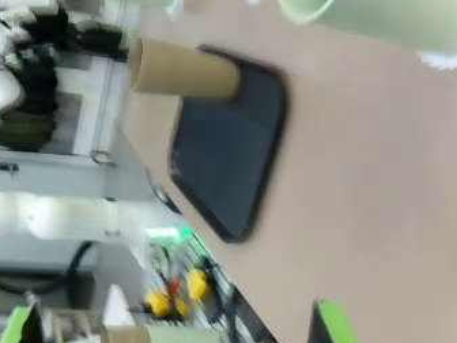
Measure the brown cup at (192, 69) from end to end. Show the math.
Real span ≈ 17.7 cm
Endpoints: (126, 63), (240, 75)
Span in the image = √((240 - 126)² + (75 - 63)²) = 115 px
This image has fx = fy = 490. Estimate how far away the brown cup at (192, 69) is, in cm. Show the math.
Distance from the camera = focal length × real span / span in the image = 490 × 17.7 / 115 = 75.4 cm
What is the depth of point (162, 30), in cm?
111.9
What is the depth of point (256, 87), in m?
0.689
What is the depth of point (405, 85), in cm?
43.0
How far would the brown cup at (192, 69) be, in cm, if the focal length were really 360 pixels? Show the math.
Distance from the camera = focal length × real span / span in the image = 360 × 17.7 / 115 = 55.4 cm
